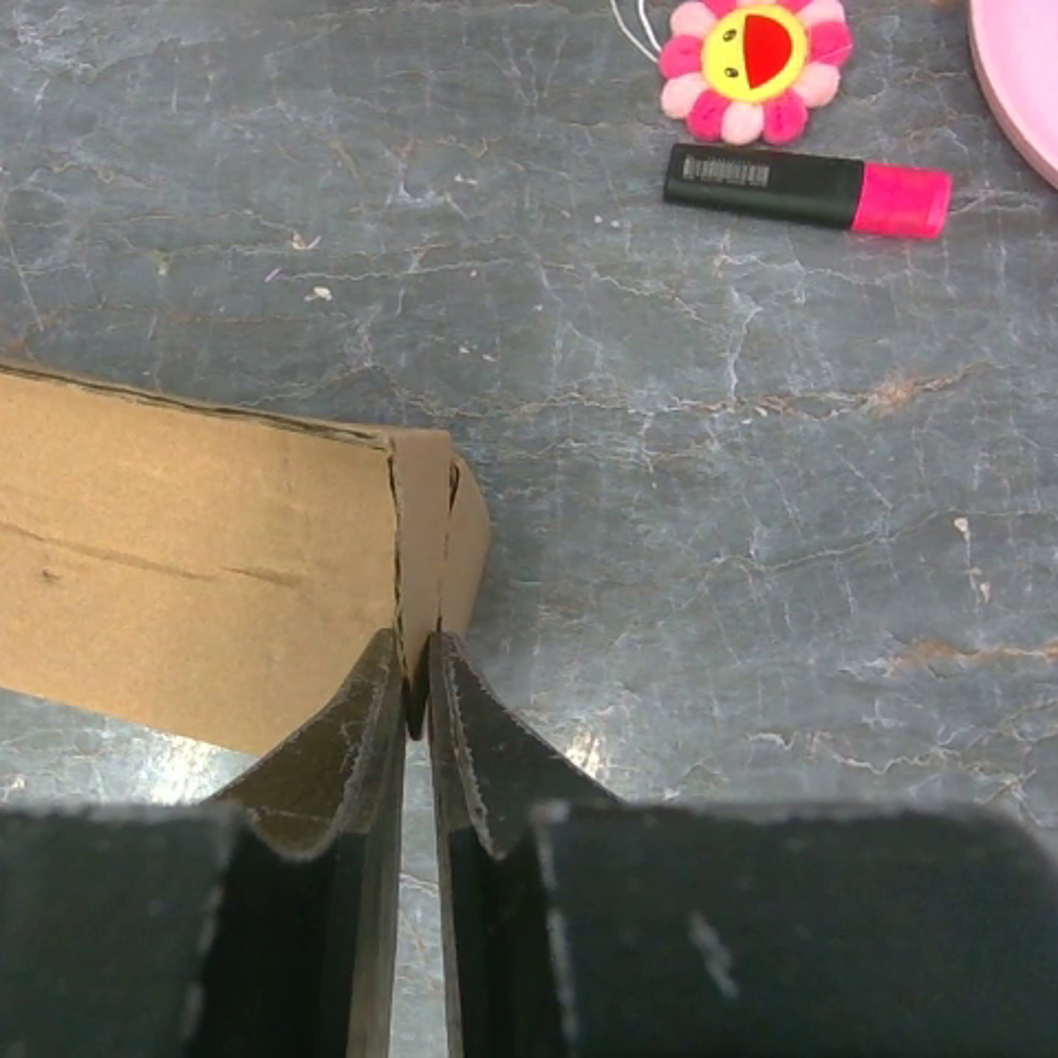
Seen through the front of a slide of this image, which side holds the pink marker at (832,192), left or right?
right
To spot the pink marker at (832,192) near the end of an edge-to-edge sweep of the photo, should the sweep begin at the left or right edge?
left
